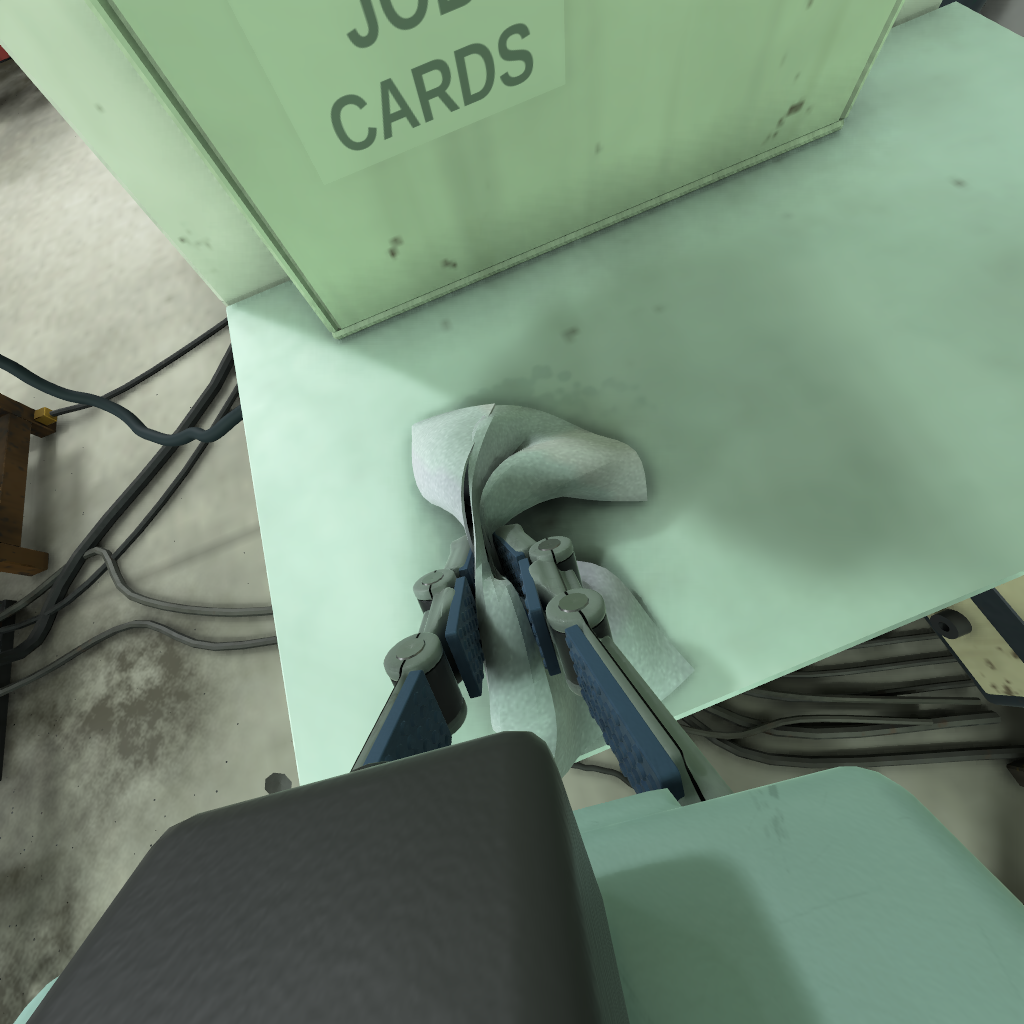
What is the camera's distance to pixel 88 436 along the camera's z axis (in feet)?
4.781

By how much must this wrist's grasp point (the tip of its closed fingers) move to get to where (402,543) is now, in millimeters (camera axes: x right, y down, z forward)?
(-50, -9, 41)

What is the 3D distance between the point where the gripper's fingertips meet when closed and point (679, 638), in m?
0.083

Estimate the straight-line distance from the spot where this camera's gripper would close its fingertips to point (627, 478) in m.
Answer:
0.073

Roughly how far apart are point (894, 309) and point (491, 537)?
0.242m

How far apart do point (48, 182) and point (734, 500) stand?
3.522 meters

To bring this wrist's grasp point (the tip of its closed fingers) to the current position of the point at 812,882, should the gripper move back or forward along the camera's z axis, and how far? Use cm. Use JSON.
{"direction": "back", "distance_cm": 13.6}

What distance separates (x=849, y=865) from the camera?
0.113ft

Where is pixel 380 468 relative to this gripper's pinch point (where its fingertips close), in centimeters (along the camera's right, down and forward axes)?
(-6.7, -4.9, 5.8)

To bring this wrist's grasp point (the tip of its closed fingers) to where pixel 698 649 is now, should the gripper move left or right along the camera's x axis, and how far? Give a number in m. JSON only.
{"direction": "right", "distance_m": 0.084}

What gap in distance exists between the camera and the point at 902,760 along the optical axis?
2.665 ft

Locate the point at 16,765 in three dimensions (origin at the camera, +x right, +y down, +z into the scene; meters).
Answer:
(-1.296, 0.663, 1.087)

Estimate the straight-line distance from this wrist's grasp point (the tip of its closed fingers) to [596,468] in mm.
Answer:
62

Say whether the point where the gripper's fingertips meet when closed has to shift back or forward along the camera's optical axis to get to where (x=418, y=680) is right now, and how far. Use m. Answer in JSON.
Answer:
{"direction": "back", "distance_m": 0.068}

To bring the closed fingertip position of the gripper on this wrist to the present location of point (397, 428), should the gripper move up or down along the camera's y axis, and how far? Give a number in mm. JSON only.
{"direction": "up", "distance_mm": 72}

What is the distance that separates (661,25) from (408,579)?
10.91 inches

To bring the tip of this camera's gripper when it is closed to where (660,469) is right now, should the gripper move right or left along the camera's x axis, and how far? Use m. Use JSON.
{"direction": "right", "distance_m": 0.079}

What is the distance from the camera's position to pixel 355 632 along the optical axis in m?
0.199

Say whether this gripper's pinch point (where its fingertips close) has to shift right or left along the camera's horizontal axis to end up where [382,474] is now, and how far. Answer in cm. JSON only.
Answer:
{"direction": "left", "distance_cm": 6.5}

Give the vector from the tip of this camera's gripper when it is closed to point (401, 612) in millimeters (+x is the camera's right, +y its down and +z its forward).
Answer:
(-47, 24, 29)
